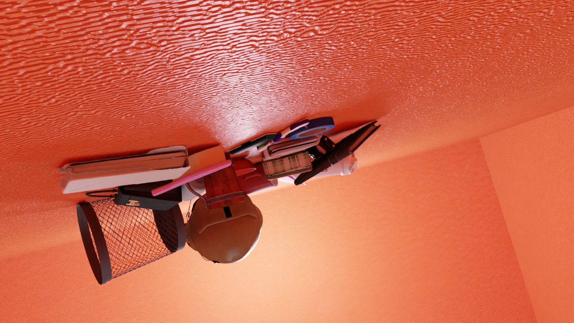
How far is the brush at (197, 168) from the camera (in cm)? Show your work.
Opposite edges: (151, 192), (231, 160)
Physical size parallel to the image plane: about 17.4 cm
Size in pixels = sqrt((231 - 151)^2 + (192 - 160)^2) = 86 px
Focal length: about 410 px
Distance = focal length * physical size / size in pixels = 410 * 17.4 / 86 = 83.0 cm
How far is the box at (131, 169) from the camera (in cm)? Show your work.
Opposite edges: (61, 179), (187, 160)
Physical size parallel to the image plane: about 21.0 cm
Size in pixels = sqrt((187 - 61)^2 + (179 - 160)^2) = 127 px
Distance = focal length * physical size / size in pixels = 410 * 21.0 / 127 = 67.8 cm
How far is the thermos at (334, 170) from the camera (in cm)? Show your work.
Opposite edges: (313, 177), (354, 154)
Physical size parallel to the image plane: about 15.0 cm
Size in pixels = sqrt((354 - 313)^2 + (177 - 154)^2) = 47 px
Distance = focal length * physical size / size in pixels = 410 * 15.0 / 47 = 130.9 cm
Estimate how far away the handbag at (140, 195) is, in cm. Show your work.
Opposite edges: (107, 196), (181, 186)
Physical size parallel to the image plane: about 17.6 cm
Size in pixels = sqrt((181 - 107)^2 + (196 - 186)^2) = 75 px
Distance = focal length * physical size / size in pixels = 410 * 17.6 / 75 = 96.2 cm
